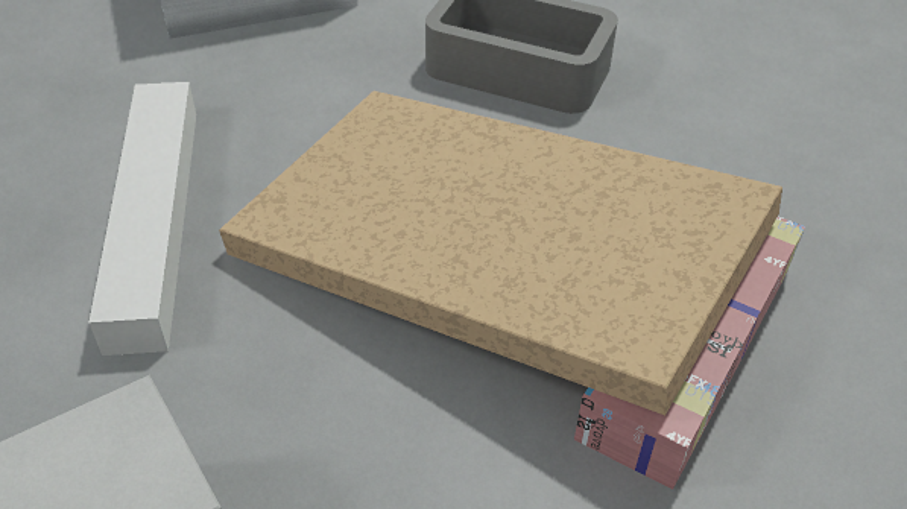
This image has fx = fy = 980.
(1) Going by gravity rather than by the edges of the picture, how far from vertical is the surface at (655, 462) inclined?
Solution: 0°.
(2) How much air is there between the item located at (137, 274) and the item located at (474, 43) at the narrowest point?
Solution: 11.4 centimetres.
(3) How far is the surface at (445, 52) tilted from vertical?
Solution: 0°.
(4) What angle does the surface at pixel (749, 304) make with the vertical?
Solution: 90°.
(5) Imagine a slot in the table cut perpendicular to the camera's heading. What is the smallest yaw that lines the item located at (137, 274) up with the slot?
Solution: 84°.
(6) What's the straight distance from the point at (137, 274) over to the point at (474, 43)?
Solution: 19.3 centimetres.
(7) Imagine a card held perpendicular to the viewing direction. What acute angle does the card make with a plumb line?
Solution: 46°.
